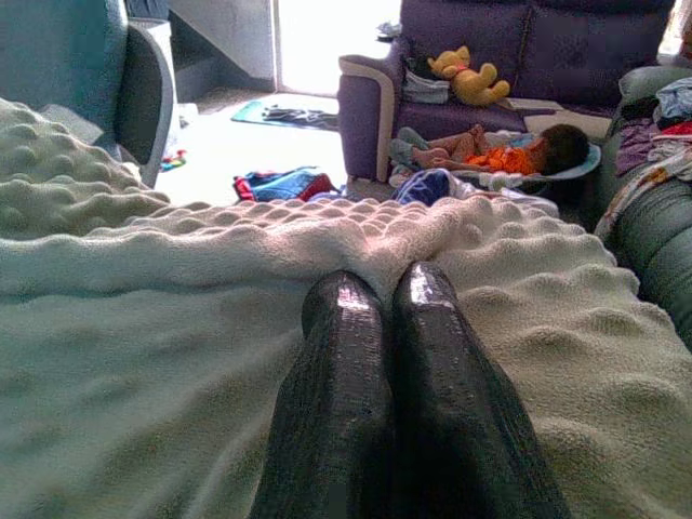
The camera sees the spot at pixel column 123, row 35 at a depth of 64.7 cm.
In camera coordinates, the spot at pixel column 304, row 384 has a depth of 6.3 cm.
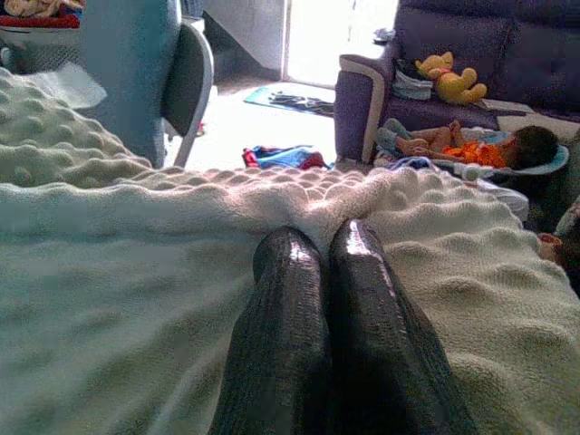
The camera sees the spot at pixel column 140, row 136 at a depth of 70.3 cm.
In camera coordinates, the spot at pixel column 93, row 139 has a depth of 24.5 cm.
